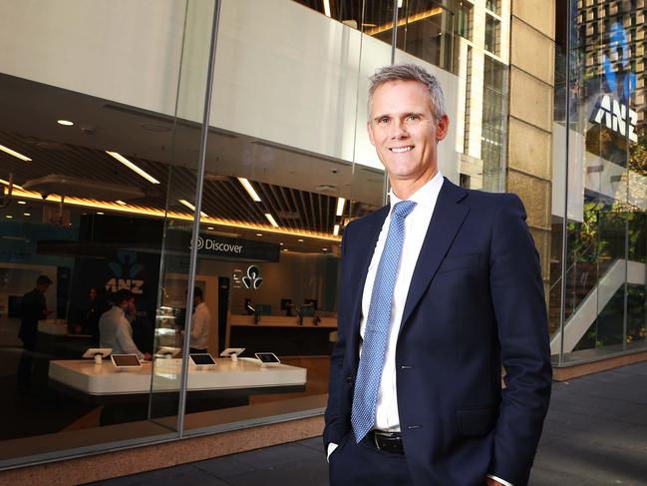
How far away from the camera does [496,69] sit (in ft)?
29.7

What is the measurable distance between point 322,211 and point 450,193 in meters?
5.70

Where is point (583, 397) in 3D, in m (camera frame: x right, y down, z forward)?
(3.70, 2.20, 8.02)

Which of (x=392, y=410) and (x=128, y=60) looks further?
(x=128, y=60)

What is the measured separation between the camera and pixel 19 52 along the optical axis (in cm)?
420

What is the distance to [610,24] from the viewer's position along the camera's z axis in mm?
11430

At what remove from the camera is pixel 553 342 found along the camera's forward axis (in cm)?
944

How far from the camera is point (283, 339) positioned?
9461mm

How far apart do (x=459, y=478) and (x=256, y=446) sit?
3.97m

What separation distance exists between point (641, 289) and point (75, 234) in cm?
1202

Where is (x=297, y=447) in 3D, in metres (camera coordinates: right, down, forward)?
(-0.24, 1.86, 5.15)

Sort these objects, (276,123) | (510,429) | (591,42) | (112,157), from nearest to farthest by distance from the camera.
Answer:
(510,429) → (276,123) → (112,157) → (591,42)

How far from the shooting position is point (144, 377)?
4.97m

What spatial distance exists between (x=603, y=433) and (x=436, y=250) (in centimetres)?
565

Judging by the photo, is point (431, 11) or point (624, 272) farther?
point (624, 272)

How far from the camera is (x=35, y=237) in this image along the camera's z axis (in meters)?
9.98

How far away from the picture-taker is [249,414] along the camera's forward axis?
5195 millimetres

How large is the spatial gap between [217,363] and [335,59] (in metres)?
3.47

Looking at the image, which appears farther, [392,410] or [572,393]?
[572,393]

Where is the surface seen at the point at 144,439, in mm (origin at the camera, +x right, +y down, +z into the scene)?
(-1368, 1497, 4305)

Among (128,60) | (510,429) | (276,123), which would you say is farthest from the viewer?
(276,123)

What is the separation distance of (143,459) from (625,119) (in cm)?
1171

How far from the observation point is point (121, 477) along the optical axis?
13.5 feet
